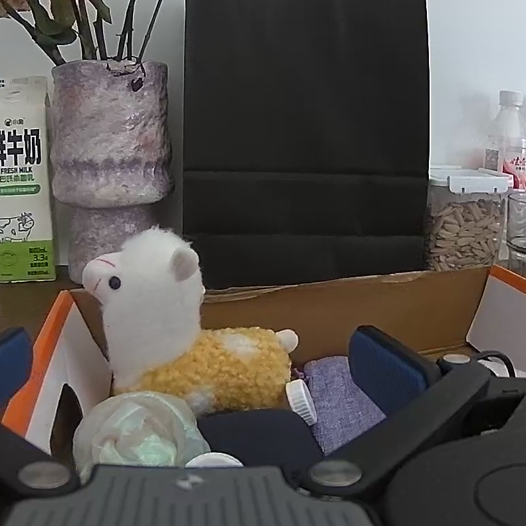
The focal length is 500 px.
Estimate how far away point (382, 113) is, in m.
0.464
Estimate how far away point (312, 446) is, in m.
0.221
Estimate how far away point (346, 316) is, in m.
0.337
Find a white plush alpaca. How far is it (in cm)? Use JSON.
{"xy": [149, 286], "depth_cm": 24.9}
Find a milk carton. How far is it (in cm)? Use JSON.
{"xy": [16, 109], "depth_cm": 51.3}
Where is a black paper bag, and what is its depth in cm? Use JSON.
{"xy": [304, 82], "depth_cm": 47.5}
